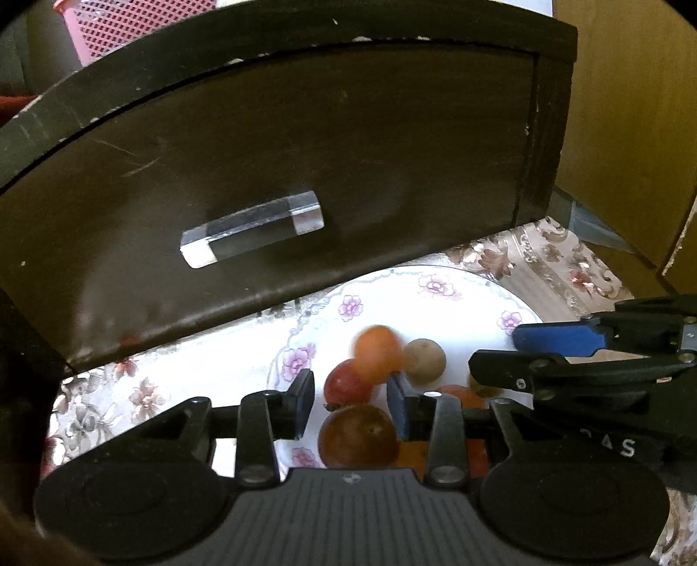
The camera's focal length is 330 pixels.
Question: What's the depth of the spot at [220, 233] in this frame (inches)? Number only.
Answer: 7.0

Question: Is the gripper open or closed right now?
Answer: The gripper is open.

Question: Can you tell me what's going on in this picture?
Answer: A black gripper reaches toward a white floral plate holding several round fruit-like items, set on a flower-patterned surface beside a dark brown panel with a shiny silver handle.

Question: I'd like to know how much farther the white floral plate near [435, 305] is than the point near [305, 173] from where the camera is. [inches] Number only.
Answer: 1.5

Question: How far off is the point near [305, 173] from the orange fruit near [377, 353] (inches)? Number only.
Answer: 4.6

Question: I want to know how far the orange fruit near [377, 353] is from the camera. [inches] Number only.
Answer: 7.4

